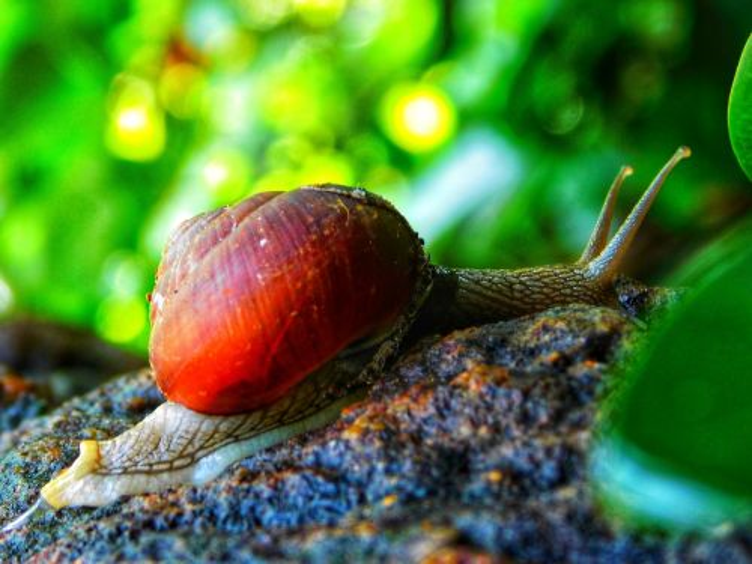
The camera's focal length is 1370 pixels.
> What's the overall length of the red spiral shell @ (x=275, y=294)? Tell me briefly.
Best guess, 3.2 cm.
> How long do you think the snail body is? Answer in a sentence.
I'd guess 8.0 cm.
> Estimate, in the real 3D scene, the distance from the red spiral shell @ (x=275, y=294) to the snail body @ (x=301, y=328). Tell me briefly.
Roughly 0.5 cm.
